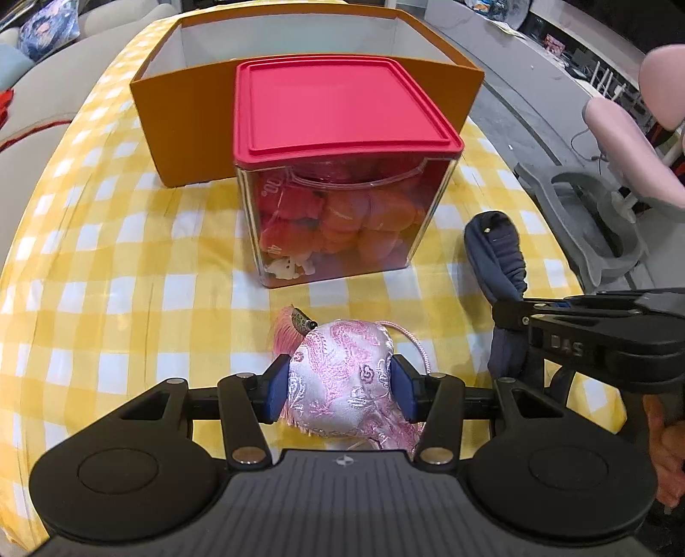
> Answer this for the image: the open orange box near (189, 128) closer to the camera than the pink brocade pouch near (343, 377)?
no
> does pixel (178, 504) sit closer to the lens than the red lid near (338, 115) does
yes
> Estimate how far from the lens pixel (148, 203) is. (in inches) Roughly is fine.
roughly 10 inches
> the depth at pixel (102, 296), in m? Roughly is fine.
roughly 0.20 meters
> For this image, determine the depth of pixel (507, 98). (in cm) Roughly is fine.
roughly 127 centimeters
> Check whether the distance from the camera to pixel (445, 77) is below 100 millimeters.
no
